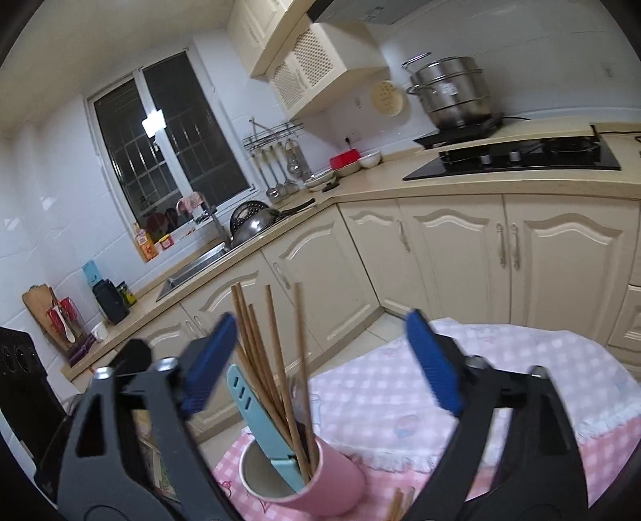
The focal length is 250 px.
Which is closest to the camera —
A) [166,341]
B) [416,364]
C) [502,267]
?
[416,364]

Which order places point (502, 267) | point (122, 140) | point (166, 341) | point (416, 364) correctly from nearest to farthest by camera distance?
point (416, 364), point (502, 267), point (166, 341), point (122, 140)

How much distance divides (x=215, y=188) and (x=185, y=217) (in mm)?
277

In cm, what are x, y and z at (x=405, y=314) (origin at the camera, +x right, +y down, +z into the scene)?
(43.9, 35.5, 122.8)

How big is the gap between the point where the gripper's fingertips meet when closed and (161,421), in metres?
0.096

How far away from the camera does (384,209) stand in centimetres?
93.1

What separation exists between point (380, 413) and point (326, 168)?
1.728 metres

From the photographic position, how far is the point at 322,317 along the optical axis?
4.033 feet

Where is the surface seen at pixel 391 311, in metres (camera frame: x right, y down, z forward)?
(0.400, 0.376, 1.378)

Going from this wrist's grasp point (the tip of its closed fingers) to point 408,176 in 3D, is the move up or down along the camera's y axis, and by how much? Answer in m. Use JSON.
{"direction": "up", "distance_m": 0.292}

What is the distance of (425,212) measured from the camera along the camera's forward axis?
2.509ft

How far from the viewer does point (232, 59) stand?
133.6 centimetres

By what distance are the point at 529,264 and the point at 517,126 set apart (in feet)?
1.548

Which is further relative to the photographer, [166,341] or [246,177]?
[246,177]

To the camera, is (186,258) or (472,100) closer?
(472,100)

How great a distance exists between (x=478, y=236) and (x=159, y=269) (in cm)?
165.1

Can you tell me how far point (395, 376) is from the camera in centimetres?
28.7

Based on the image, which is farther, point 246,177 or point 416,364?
point 246,177

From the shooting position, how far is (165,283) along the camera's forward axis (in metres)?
1.231

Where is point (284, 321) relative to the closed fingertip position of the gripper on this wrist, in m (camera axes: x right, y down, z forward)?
(-0.181, 0.315, 1.000)

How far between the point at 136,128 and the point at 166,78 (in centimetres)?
42.9

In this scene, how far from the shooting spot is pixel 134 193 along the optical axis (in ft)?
4.115

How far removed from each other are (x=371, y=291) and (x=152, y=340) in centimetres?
116.8

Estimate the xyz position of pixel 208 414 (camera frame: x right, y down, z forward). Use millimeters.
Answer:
(-599, 876, 973)

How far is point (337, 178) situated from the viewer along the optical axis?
1.648m

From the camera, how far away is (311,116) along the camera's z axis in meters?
1.670

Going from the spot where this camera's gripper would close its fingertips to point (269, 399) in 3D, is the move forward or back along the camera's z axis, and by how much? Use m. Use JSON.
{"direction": "forward", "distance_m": 0.041}
